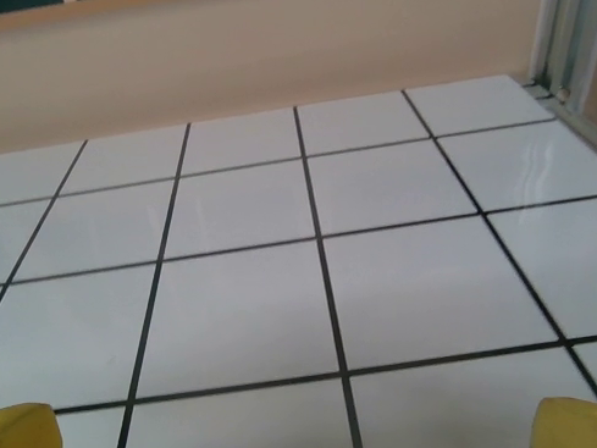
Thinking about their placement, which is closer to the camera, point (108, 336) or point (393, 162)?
point (108, 336)

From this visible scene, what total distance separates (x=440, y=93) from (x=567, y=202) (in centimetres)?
17.9

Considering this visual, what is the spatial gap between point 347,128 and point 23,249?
0.262 metres

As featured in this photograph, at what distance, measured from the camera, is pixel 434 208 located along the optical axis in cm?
30.7

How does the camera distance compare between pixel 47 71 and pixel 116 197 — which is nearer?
pixel 116 197

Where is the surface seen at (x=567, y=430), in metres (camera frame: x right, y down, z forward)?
(0.046, 0.036, 0.082)

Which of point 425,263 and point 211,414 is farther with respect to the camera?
point 425,263

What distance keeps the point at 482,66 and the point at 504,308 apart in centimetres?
32.6

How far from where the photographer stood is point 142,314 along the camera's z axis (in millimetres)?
262

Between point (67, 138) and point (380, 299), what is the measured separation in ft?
1.234

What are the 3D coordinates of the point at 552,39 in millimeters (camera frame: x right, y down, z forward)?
(237, -172, 463)

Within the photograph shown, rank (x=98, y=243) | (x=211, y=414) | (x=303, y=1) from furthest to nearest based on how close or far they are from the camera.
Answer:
(x=303, y=1), (x=98, y=243), (x=211, y=414)

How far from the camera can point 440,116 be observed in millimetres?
403

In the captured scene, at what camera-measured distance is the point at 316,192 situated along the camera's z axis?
337 millimetres

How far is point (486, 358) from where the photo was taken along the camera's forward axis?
215 mm

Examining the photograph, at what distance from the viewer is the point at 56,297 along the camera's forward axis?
28.2 cm

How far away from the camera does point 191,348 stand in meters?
0.239

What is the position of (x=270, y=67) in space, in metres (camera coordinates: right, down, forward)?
(-0.027, -0.148, 0.464)

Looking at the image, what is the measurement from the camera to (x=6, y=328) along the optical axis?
0.265 meters

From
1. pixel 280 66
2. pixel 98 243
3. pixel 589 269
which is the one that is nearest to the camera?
pixel 589 269

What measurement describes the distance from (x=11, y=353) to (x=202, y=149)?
22.0 cm

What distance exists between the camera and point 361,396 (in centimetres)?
20.6

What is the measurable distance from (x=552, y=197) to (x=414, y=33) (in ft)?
0.763
